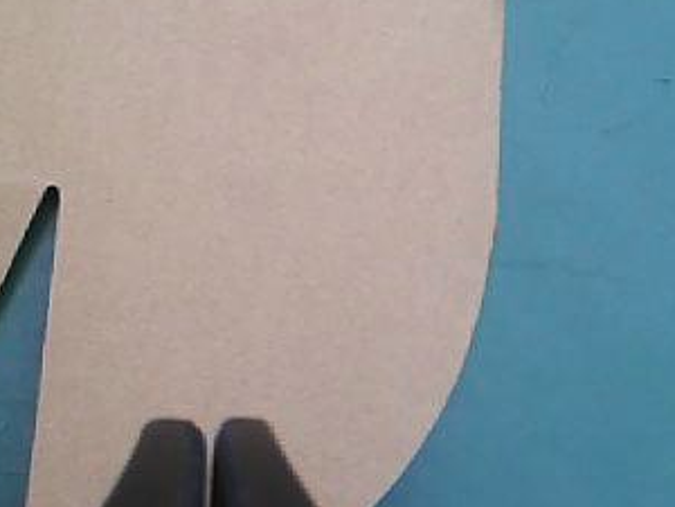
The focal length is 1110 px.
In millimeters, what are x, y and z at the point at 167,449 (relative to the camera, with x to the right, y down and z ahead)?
(-17, 19, 109)

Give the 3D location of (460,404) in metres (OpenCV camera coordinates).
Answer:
(0.026, 0.032, 0.248)

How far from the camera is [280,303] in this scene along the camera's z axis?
0.805 feet

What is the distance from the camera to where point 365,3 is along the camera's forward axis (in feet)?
0.869

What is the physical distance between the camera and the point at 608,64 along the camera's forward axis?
271 millimetres

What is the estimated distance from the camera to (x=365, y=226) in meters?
0.252

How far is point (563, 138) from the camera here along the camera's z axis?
0.870 ft

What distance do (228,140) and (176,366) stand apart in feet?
0.174

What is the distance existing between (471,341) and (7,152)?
0.112 m

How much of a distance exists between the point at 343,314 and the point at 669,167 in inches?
3.28

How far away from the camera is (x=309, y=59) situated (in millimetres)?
260

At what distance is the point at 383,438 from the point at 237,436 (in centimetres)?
13.1

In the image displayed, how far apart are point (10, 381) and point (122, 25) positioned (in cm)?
8.7

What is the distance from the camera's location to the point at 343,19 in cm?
26.3

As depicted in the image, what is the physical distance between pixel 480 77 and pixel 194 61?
0.066 metres

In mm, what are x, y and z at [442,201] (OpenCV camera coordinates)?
(23, -12, 255)

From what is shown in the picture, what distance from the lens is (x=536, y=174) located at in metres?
0.262

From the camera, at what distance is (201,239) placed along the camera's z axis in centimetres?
24.6
